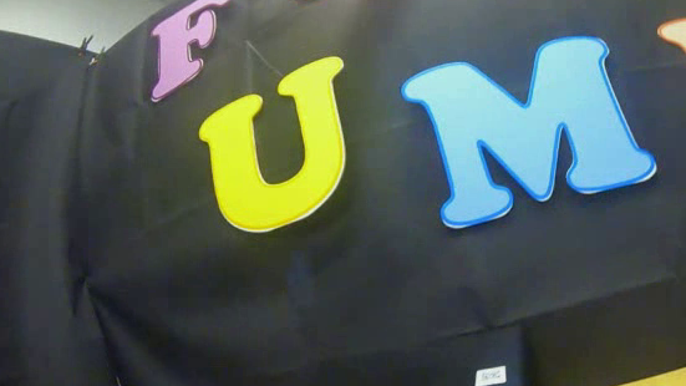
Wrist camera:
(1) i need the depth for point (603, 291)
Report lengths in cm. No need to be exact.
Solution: 49
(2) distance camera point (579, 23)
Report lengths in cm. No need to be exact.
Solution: 56
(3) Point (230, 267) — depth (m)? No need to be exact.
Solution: 0.76
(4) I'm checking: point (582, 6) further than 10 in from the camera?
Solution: Yep.
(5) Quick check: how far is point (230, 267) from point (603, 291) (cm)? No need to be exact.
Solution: 67
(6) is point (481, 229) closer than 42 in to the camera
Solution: Yep.
